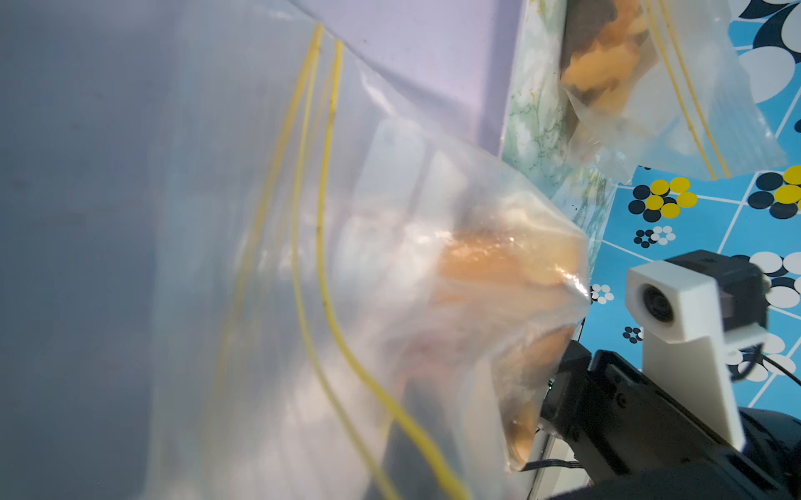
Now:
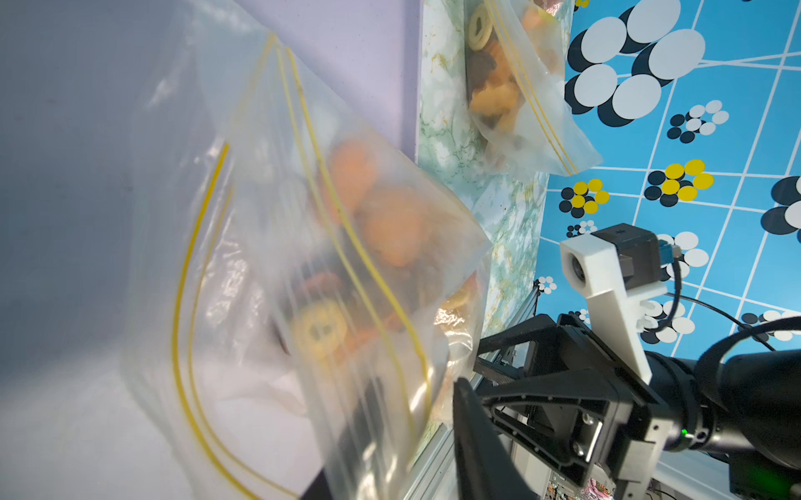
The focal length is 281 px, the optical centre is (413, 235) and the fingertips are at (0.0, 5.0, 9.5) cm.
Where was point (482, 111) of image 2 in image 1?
[578, 82]
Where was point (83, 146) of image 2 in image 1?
out of view
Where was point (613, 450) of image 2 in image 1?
out of view
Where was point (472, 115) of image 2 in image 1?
[565, 88]
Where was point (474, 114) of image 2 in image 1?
[567, 87]
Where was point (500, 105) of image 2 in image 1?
[607, 74]
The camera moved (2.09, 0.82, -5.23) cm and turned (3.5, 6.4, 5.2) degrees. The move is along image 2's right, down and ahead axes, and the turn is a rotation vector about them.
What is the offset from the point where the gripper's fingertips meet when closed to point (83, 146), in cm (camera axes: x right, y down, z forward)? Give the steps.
Same point in image 1: out of view, so can't triangulate
Estimated depth ≈ 8.0 cm
Right of the camera ≈ -9.5 cm
Down from the camera ≈ -2.4 cm
Offset = (right, down, depth) - fingertips = (-9.5, -2.4, 8.0) - (0.0, 5.0, 9.5) = (-9.5, -7.4, -1.5) cm
Is that point where the fingertips would close? no
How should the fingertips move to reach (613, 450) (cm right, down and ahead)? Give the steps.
Same point in image 1: out of view, so can't triangulate
Estimated depth ≈ 16.7 cm
Right of the camera ≈ 11.9 cm
Down from the camera ≈ 12.1 cm
Offset = (right, down, depth) - fingertips = (11.9, 12.1, 16.7) - (0.0, 5.0, 9.5) = (11.9, 7.1, 7.2) cm
Is that point where the fingertips would close? no
